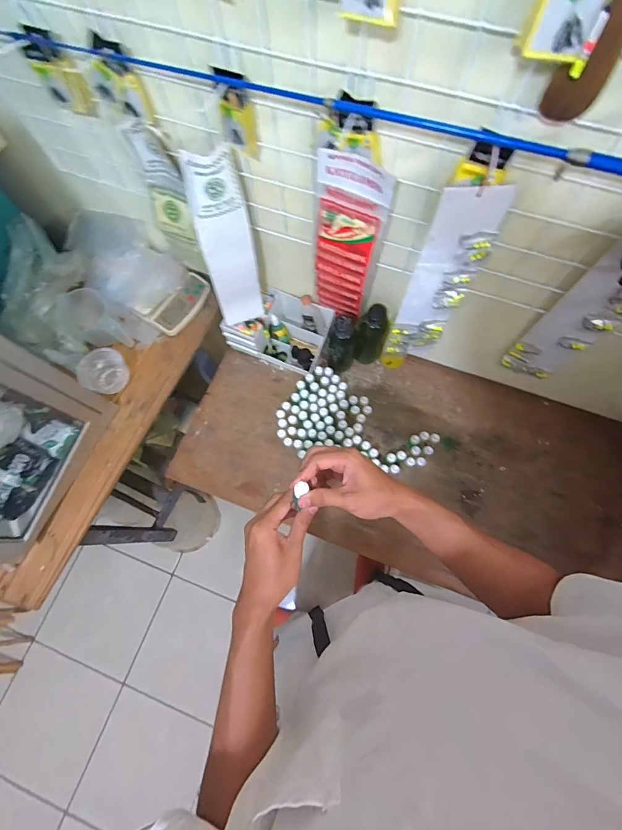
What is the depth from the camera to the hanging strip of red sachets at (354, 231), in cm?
68.1
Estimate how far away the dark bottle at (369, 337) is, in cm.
87.4
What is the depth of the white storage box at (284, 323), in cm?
92.8
